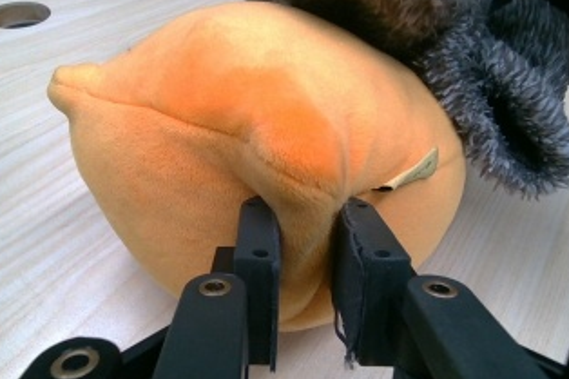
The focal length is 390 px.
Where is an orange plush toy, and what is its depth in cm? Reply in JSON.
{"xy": [252, 104], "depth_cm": 9.2}
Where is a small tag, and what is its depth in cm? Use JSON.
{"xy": [423, 169], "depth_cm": 11.6}
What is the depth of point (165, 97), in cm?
10.2
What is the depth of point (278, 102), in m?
0.091
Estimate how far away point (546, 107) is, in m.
0.133
